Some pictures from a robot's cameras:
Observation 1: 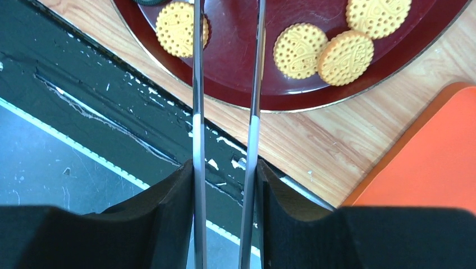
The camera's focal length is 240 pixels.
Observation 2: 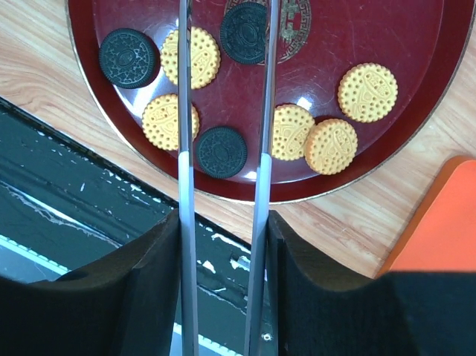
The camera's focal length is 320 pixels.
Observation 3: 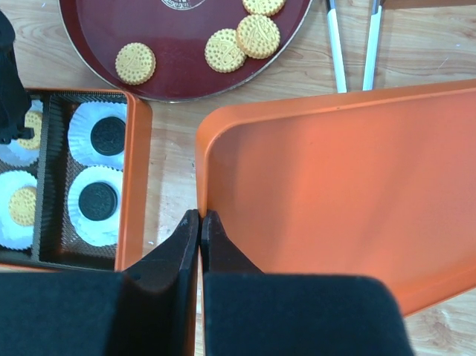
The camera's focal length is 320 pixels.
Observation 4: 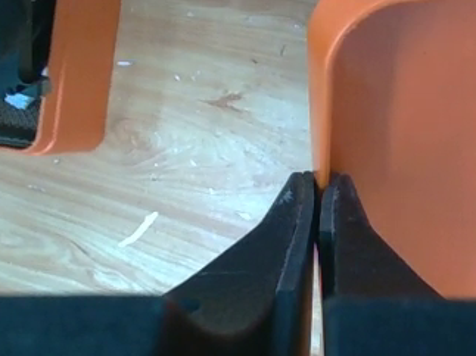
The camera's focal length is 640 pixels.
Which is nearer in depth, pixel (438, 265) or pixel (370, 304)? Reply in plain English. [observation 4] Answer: The closer one is pixel (370, 304).
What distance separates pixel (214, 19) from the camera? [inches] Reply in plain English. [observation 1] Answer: Roughly 8.7 inches.
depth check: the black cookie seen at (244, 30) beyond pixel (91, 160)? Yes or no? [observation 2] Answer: no
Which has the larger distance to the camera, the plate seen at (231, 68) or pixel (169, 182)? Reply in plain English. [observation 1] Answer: The plate seen at (231, 68) is more distant.
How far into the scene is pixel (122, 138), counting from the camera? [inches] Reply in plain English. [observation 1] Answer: The depth is 11.3 inches.
